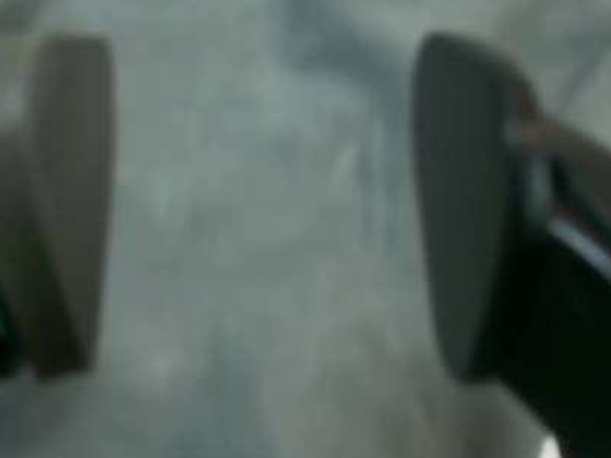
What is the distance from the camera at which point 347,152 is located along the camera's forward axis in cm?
18.0

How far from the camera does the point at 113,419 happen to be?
172 mm

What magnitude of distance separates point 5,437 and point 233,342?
1.95 inches

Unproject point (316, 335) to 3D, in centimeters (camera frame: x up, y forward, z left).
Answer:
(-2.2, 18.0, -0.2)

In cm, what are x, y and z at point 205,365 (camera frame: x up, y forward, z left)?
(-2.8, 17.7, 2.1)

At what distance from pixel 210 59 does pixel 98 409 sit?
0.077 metres

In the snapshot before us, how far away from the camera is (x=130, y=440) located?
0.173m

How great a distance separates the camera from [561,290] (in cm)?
8.4

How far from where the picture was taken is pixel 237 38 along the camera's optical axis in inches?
6.98

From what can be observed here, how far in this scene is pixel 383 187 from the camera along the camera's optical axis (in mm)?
180

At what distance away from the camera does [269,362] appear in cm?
17.9

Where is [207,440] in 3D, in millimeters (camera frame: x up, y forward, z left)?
(-44, 177, 21)

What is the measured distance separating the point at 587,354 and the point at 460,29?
11.4cm

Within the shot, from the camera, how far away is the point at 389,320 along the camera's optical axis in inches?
7.15

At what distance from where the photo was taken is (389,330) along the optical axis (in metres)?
0.182
